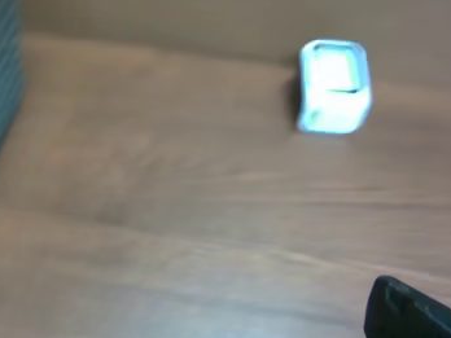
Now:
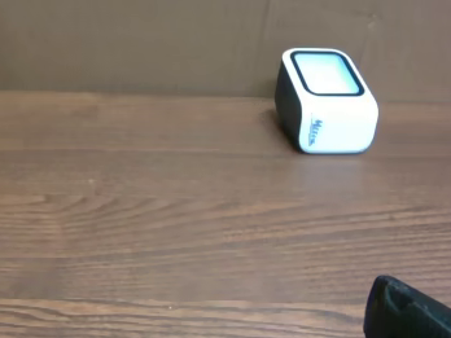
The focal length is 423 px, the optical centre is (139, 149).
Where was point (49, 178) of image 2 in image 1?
[116, 134]
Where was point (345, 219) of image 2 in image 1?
[313, 192]
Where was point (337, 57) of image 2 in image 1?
[350, 52]
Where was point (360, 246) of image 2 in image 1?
[316, 214]
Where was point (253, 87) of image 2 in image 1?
[280, 57]
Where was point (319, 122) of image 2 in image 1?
[318, 112]
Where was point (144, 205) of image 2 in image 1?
[179, 165]
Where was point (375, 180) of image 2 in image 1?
[349, 161]
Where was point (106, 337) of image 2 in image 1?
[148, 254]
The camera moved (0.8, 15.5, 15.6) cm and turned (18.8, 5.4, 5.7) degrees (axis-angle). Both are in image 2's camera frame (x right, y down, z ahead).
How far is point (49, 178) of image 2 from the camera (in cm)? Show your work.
Match in image 1: (116, 134)
Lens distortion: small
Without the rotation = (116, 134) rotated by (-18.8, -5.4, -5.7) degrees = (79, 282)
Parallax in y = 282 − 178 = 104 px
Pixels from centre = 282 − 149 = 133 px
Depth = (focal length × move down − pixels from centre × move ahead) ÷ parallax = (423 × 15.5 − 133 × 15.6) ÷ 104 = (6556.5 − 2074.8) ÷ 104 = 4481.7 ÷ 104 = 43.1 cm
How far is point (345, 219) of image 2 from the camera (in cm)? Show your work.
Match in image 1: (313, 192)
Lens distortion: small
Without the rotation = (313, 192) rotated by (-18.8, -5.4, -5.7) degrees = (291, 321)
Parallax in y = 321 − 219 = 102 px
Pixels from centre = 321 − 149 = 172 px
Depth = (focal length × move down − pixels from centre × move ahead) ÷ parallax = (423 × 15.5 − 172 × 15.6) ÷ 102 = (6556.5 − 2683.2) ÷ 102 = 3873.3 ÷ 102 = 38.0 cm
